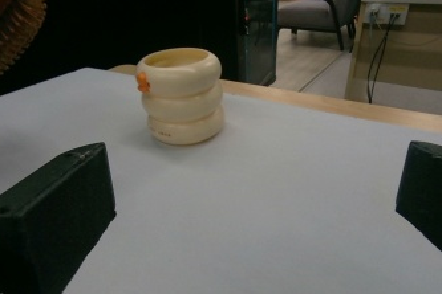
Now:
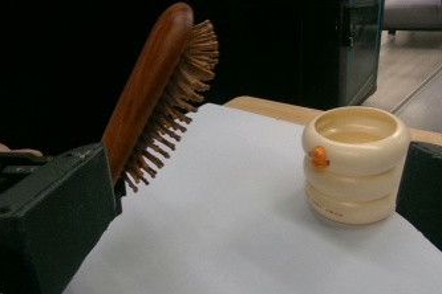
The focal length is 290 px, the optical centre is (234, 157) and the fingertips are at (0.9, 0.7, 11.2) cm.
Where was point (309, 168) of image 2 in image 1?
[143, 98]
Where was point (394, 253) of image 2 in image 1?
[208, 160]
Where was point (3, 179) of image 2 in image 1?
out of view
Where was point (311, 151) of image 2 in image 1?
[137, 77]
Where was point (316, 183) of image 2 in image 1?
[150, 111]
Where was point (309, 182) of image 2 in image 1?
[149, 114]
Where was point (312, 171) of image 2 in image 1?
[144, 99]
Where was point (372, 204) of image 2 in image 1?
[193, 124]
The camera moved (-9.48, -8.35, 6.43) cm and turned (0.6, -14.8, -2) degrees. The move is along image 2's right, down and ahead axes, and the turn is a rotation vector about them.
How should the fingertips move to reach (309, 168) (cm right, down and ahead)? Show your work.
In image 1: (143, 98)
Lens distortion: small
Corrected for the turn = (143, 98) rotated by (-0.6, 14.8, 2) degrees = (223, 102)
Shift in x = 223 - 309 = -86 px
Pixels from centre = 223 - 234 = -11 px
Depth = (focal length * move right - pixels from centre * move ahead) / shift = (290 * (-9.48) - (-11) * 6.43) / (-86) = (-2749.2 - (-70.73)) / (-86) = -2678.47 / (-86) = 31.1 cm
Right of the camera ~ 8.2 cm
Down from the camera ~ 1.3 cm
From the fingertips = (right, down, depth) - fingertips = (8.2, 1.3, 31.1) - (0.9, 0.7, 11.2) = (7.3, 0.6, 19.9) cm
If I closed now, would that point be between the fingertips? no
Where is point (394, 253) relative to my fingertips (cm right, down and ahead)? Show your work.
In image 1: (208, 160)
Lens distortion: small
Corrected for the turn = (208, 160) rotated by (-0.6, 14.8, 2) degrees = (283, 164)
Shift in x = 283 - 394 = -111 px
Pixels from centre = 283 - 234 = 49 px
Depth = (focal length * move right - pixels from centre * move ahead) / shift = (290 * (-9.48) - 49 * 6.43) / (-111) = (-2749.2 - 315.07) / (-111) = -3064.27 / (-111) = 27.6 cm
Right of the camera ~ 15.4 cm
Down from the camera ~ 9.3 cm
From the fingertips = (right, down, depth) - fingertips = (15.4, 9.3, 27.6) - (0.9, 0.7, 11.2) = (14.5, 8.6, 16.4) cm
If I closed now, would that point be between the fingertips? no
